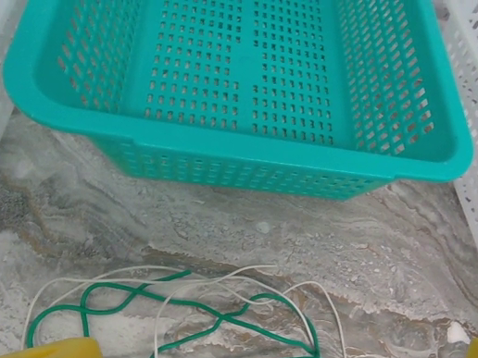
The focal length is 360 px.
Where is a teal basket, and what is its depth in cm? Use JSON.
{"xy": [311, 97], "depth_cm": 35.1}
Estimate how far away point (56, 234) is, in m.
0.244
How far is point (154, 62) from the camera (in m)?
0.319
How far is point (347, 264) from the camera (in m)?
0.292
